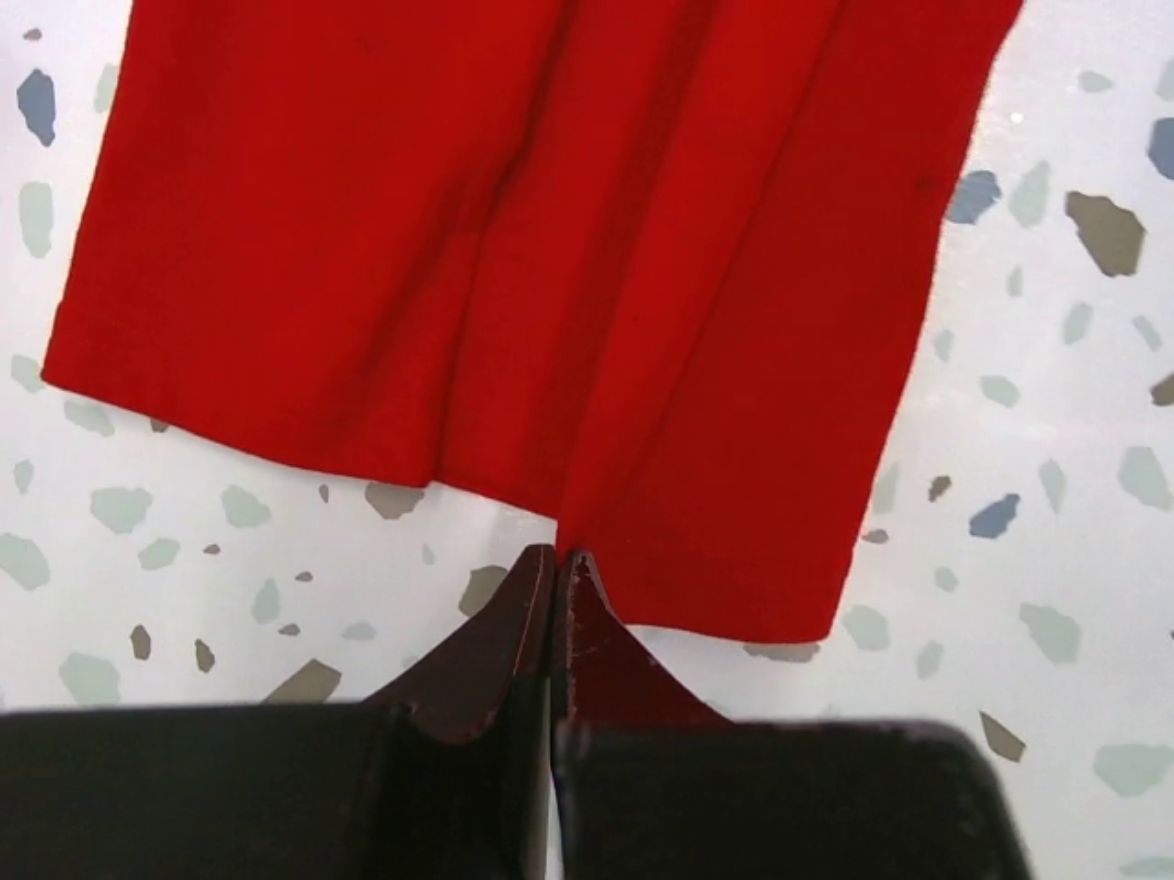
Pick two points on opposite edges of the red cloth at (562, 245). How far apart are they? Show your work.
Actual span ~ 22.2 cm
Endpoints: (107, 132), (916, 334)
Apparent span = sqrt((916 - 107)**2 + (334 - 132)**2) = 834 px
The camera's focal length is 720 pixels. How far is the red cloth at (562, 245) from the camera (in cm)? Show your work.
Distance from the camera = focal length * actual span / apparent span = 720 * 22.2 / 834 = 19.2 cm
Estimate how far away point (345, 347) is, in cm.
19.1
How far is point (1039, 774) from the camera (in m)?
0.206
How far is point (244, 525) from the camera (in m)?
0.210
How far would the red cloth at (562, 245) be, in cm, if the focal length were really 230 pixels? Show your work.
Distance from the camera = focal length * actual span / apparent span = 230 * 22.2 / 834 = 6.1 cm
